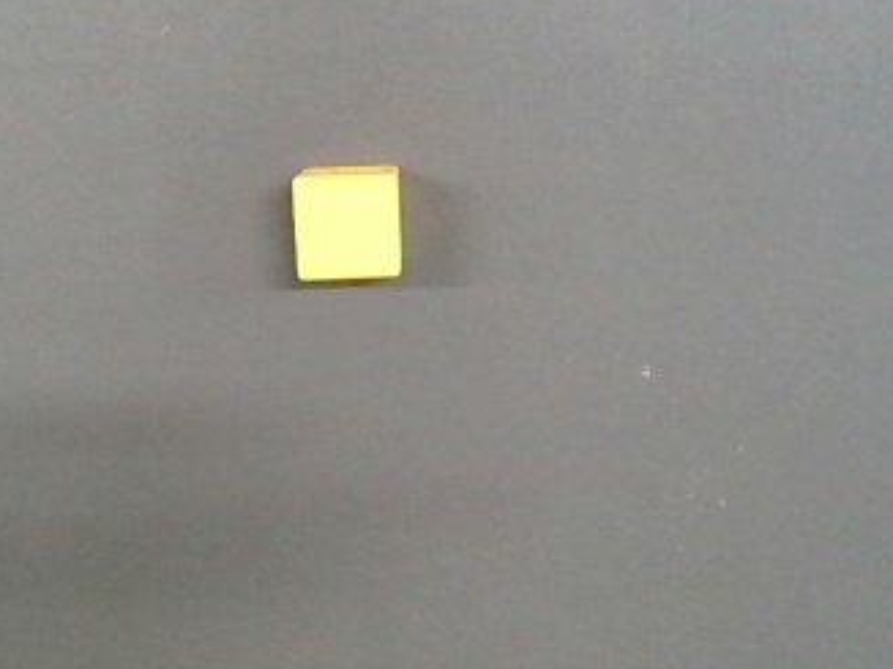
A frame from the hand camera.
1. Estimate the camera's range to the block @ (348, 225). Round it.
51 centimeters
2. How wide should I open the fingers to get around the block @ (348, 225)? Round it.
5 centimeters
